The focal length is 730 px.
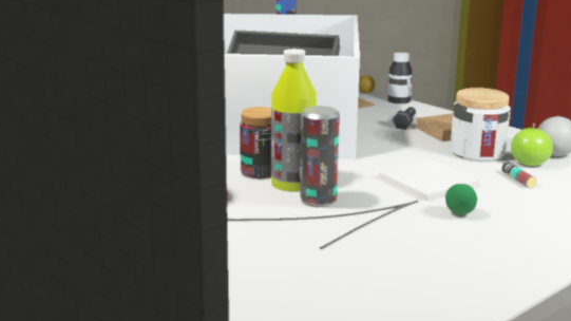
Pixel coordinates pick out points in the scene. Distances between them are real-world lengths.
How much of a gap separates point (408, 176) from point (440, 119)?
266 mm

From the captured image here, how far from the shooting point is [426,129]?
4.357 feet

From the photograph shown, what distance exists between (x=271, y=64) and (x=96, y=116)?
646mm

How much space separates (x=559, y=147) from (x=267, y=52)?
56.9 cm

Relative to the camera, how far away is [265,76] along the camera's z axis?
3.831 ft

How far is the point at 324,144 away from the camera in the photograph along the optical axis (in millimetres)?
993

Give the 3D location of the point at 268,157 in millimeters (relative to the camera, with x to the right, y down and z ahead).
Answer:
(-26, -4, 1110)

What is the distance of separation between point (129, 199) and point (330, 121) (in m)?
0.50

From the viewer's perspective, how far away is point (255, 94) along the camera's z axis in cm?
118.0

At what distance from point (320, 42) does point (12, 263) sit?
81.7 centimetres

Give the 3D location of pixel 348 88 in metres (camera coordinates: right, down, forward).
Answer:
(0.100, -0.115, 1.163)

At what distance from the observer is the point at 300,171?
1.03 m

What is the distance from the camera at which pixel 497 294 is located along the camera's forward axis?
2.701ft

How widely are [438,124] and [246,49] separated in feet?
1.35

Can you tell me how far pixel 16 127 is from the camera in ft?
2.22

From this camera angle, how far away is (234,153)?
1219 millimetres

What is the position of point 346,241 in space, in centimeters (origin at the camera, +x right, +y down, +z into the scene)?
(7.7, 10.1, 93.4)

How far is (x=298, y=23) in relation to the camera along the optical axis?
1.53 metres
